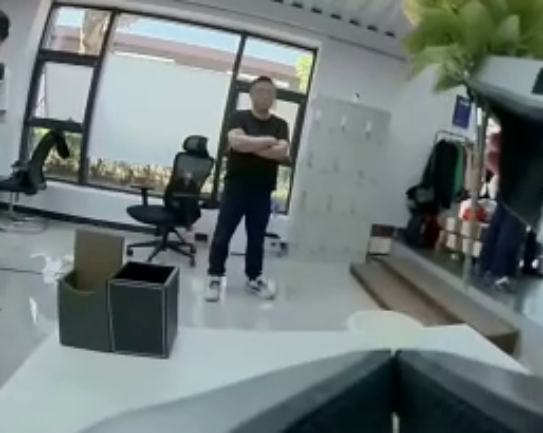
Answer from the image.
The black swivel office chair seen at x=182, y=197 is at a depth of 3.03m.
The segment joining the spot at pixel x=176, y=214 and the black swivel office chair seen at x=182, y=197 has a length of 0.17m.
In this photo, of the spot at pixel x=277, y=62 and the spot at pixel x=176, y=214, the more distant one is the spot at pixel x=277, y=62.
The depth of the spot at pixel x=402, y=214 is 3.81m.
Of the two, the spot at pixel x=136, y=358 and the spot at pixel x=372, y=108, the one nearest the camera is the spot at pixel x=136, y=358.
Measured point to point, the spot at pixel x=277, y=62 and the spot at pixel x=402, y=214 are 2.52m apart.
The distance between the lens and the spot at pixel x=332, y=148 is 3.30m.
